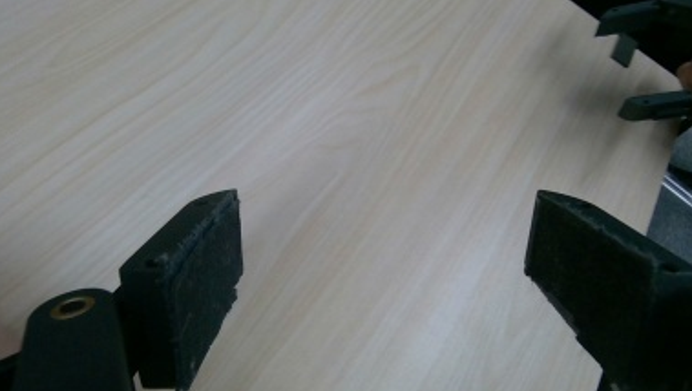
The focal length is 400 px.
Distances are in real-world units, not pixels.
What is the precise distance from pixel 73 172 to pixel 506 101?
336 millimetres

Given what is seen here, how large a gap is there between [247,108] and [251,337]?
156 millimetres

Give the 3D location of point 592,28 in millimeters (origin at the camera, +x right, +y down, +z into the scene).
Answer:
(268, -182, 421)

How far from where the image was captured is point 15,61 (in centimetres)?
26.1

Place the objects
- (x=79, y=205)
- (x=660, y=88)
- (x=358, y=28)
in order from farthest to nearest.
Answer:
(x=660, y=88) > (x=358, y=28) > (x=79, y=205)

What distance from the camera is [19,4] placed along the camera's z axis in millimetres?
278

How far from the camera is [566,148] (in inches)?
13.57

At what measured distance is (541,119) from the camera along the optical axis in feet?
1.151

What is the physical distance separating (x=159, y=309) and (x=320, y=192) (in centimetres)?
21.2

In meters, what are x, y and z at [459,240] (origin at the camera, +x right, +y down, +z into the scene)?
(0.082, 0.032, 0.285)

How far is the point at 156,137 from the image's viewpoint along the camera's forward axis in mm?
263

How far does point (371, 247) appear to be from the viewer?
268 millimetres

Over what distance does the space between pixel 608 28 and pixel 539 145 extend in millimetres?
110

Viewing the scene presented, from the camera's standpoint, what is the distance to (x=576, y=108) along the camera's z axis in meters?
0.367

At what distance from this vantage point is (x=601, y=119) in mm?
370

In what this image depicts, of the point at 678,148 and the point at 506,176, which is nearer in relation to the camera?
the point at 506,176

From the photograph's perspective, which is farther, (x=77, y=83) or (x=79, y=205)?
(x=77, y=83)

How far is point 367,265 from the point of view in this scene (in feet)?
0.861

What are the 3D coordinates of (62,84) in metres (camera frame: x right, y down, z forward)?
(-0.188, -0.074, 0.263)

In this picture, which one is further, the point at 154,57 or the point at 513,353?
the point at 154,57

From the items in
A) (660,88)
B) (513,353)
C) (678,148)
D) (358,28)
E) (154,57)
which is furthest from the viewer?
(678,148)

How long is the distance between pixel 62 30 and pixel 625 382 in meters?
0.358

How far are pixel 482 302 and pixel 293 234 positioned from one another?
0.137m
